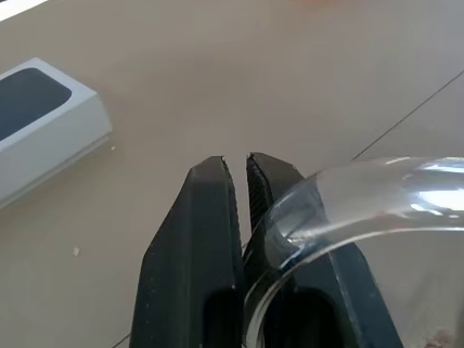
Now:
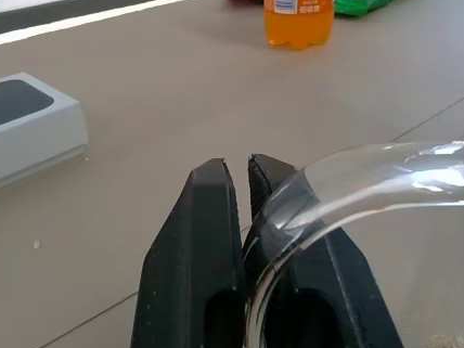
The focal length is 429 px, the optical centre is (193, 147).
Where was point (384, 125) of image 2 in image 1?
[419, 79]
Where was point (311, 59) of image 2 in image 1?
[335, 0]
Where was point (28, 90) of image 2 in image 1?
[45, 80]
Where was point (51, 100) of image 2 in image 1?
[69, 92]
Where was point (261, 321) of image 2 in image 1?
on the gripper
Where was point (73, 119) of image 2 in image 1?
[93, 110]
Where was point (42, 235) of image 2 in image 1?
[81, 239]
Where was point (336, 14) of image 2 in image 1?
out of view
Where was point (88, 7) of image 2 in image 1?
out of view
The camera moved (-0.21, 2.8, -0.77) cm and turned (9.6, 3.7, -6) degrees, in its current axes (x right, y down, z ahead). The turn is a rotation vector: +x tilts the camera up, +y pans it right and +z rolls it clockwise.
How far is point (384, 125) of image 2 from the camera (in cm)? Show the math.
Same point in image 1: (419, 79)
Lens distortion: small
Corrected for the turn = (419, 79) rotated by (-9.6, -3.7, 6) degrees = (385, 174)
Disparity in y = 174 - 125 = 49 px
Pixels from centre = 174 - 147 = 27 px
Depth = (focal length * move down - pixels from centre * move ahead) / disparity = (429 * 2.8 - 27 * (-0.77)) / 49 = (1201.2 - (-20.79)) / 49 = 1221.99 / 49 = 24.9 cm
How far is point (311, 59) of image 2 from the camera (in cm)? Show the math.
Same point in image 1: (335, 0)
Lens distortion: small
Corrected for the turn = (335, 0) rotated by (-9.6, -3.7, 6) degrees = (310, 92)
Disparity in y = 92 - 59 = 33 px
Pixels from centre = 92 - 147 = -55 px
Depth = (focal length * move down - pixels from centre * move ahead) / disparity = (429 * 2.8 - (-55) * (-0.77)) / 33 = (1201.2 - 42.35) / 33 = 1158.85 / 33 = 35.1 cm
